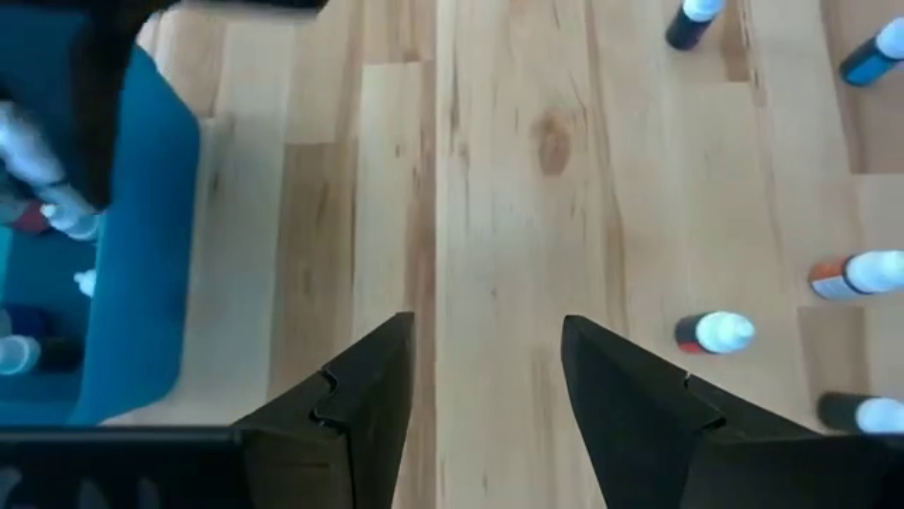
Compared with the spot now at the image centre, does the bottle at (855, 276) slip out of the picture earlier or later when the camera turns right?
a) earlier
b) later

b

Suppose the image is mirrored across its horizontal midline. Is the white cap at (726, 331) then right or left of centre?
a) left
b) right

b

